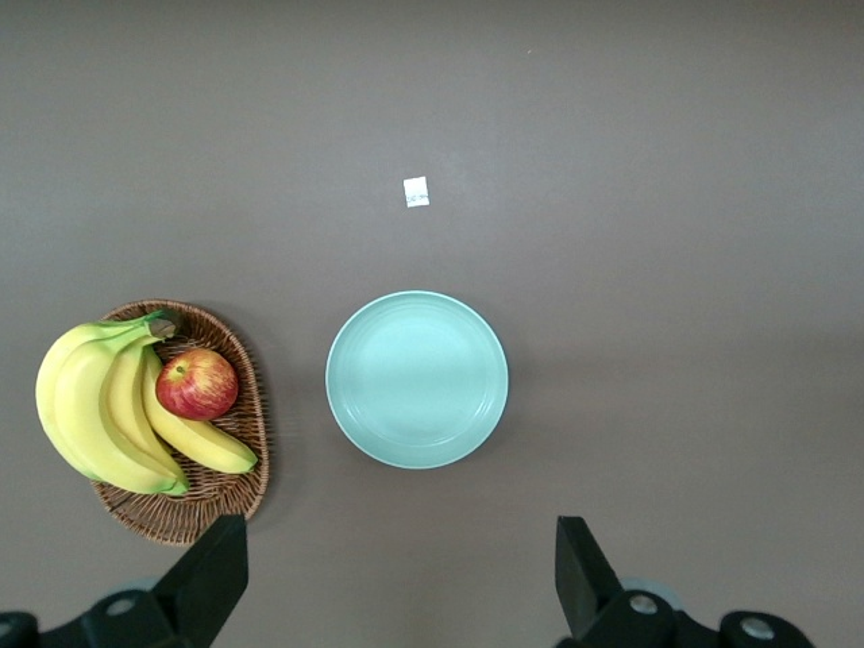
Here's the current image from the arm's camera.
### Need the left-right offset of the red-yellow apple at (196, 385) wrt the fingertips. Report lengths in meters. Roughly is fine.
0.23 left

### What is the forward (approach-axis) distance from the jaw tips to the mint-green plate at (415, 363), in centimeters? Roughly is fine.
42

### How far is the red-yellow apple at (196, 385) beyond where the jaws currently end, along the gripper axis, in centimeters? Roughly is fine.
36

